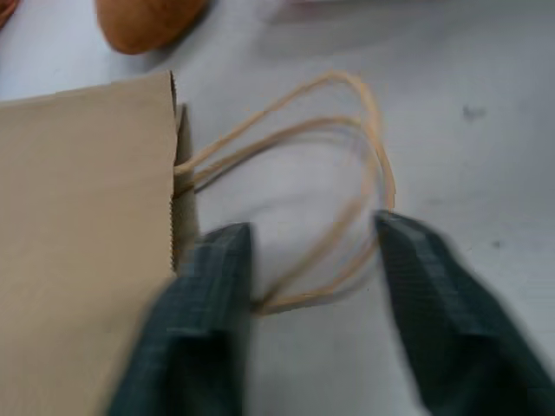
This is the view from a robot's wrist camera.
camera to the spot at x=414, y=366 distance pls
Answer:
Roughly 7.6 centimetres
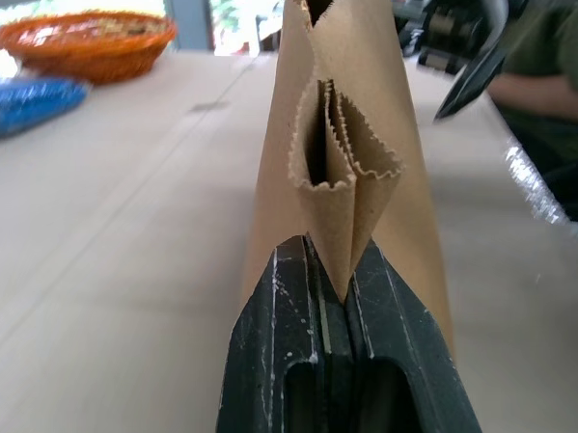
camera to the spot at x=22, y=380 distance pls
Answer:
Roughly 19.5 centimetres
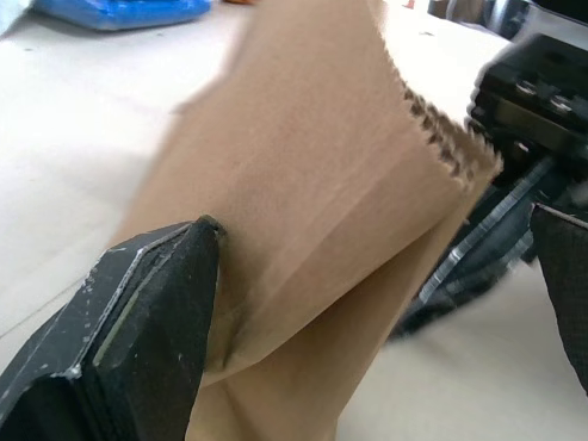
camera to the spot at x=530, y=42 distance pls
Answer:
Roughly 13.1 centimetres
